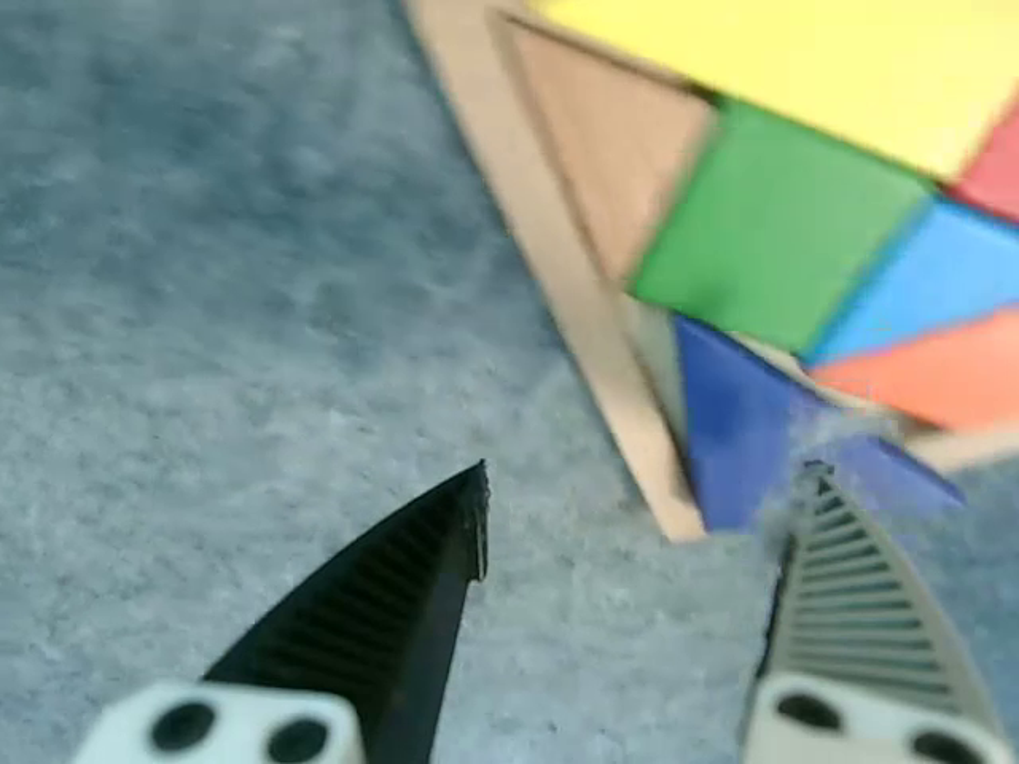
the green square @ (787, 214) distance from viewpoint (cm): 11.4
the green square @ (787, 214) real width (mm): 32
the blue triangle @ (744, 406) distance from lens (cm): 13.1
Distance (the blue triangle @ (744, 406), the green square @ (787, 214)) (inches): 1.4
